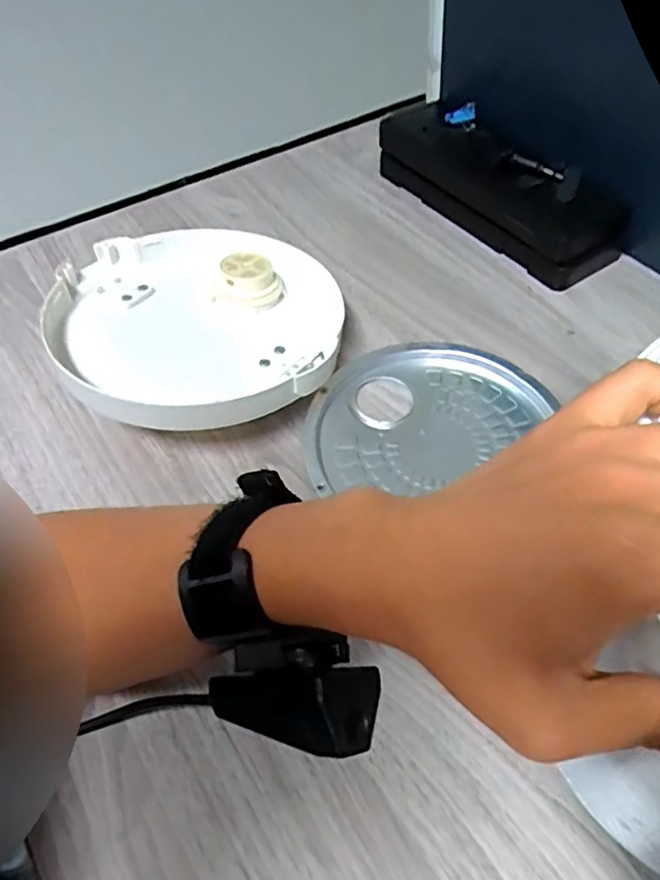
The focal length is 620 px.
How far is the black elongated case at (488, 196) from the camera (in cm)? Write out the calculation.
Edges: (393, 114), (613, 262)
Real size ≈ 24.6 cm
Apparent size = √((613 - 393)² + (262 - 114)²) = 265 px
Depth = focal length × real size / apparent size = 620 × 24.6 / 265 = 57.6 cm
